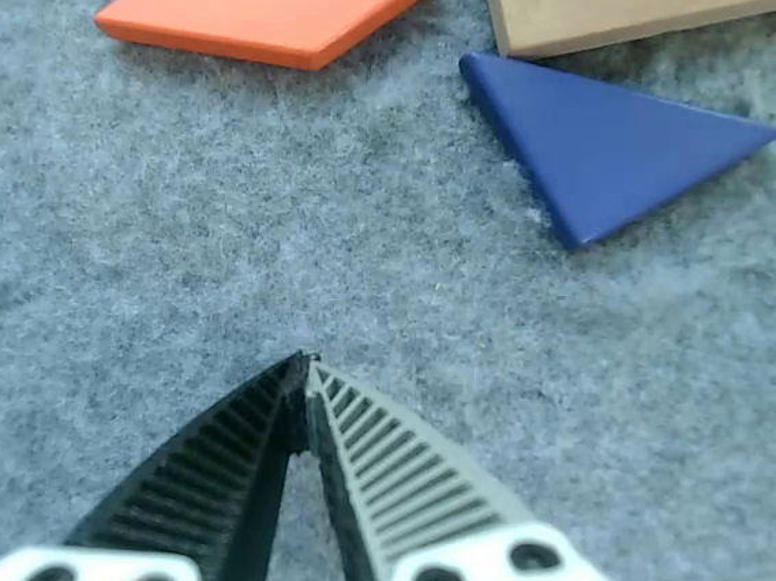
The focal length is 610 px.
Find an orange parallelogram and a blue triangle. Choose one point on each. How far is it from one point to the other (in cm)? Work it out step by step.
Orange parallelogram: at (270, 3), depth ≈ 12.6 cm
Blue triangle: at (613, 141), depth ≈ 12.0 cm
Difference in the image plane ≈ 7.3 cm
Depth difference = 12.6 - 12.0 = 0.6 cm
Distance = √(difference in the image plane² + depth difference²) = √(7.3² + 0.6²) = 7.3 cm
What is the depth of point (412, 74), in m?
0.132
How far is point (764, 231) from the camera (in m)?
0.125
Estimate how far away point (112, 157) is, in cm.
13.7
